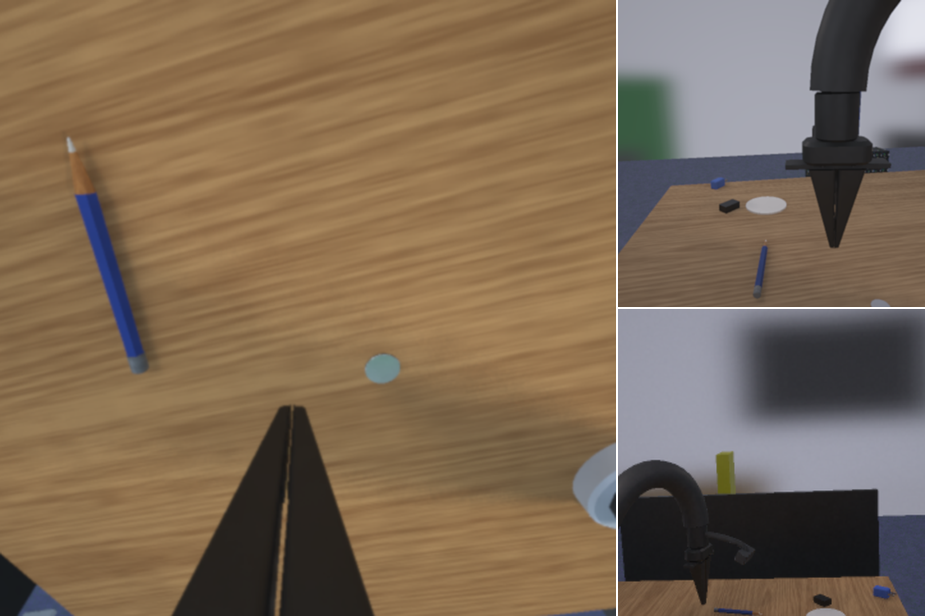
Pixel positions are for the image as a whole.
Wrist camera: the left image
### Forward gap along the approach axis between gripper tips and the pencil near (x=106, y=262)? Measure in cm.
About 5.7 centimeters

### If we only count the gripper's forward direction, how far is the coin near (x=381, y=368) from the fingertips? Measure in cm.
About 6.5 centimeters

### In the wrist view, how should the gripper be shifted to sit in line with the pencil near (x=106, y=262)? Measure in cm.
10.1 centimeters to the left / 5.0 centimeters up

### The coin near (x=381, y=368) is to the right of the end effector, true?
Yes

